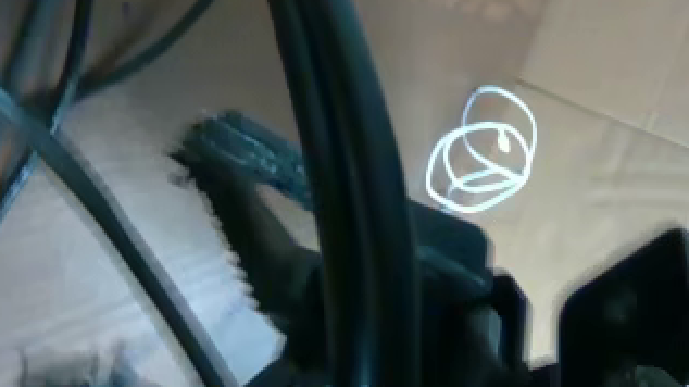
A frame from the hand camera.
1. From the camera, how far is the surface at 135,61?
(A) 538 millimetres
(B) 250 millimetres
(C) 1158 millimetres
B
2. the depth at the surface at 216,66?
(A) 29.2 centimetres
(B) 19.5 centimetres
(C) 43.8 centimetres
A
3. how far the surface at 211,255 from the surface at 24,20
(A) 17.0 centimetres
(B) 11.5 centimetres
A
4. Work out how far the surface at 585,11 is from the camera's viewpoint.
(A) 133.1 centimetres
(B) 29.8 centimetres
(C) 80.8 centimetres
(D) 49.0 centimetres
C
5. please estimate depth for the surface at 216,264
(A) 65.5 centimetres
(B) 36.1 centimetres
B
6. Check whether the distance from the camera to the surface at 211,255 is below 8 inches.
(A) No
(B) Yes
A
